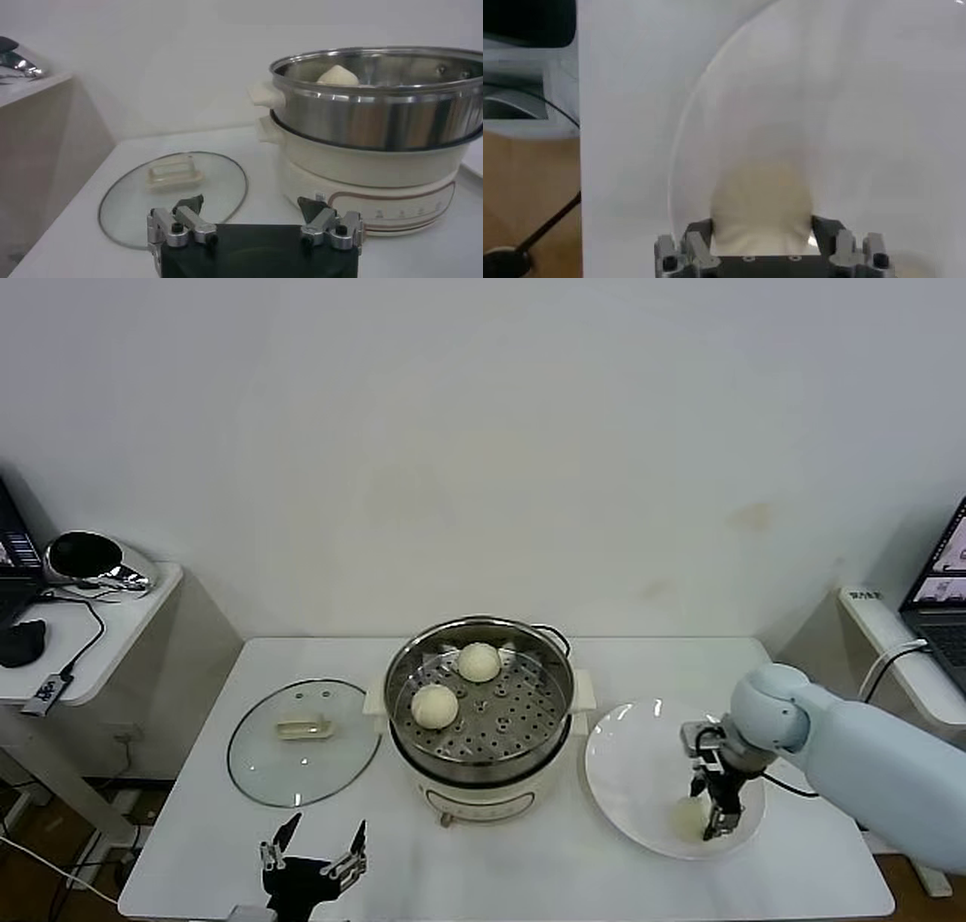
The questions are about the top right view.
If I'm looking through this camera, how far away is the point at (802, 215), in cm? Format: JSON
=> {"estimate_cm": 22.3}
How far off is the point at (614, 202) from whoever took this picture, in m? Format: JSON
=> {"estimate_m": 0.261}
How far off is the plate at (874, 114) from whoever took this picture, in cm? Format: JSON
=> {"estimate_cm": 24.0}
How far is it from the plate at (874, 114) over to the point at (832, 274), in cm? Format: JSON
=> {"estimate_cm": 14.2}
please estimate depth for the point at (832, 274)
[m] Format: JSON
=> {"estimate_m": 0.146}
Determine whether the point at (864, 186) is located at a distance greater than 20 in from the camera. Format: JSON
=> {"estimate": false}
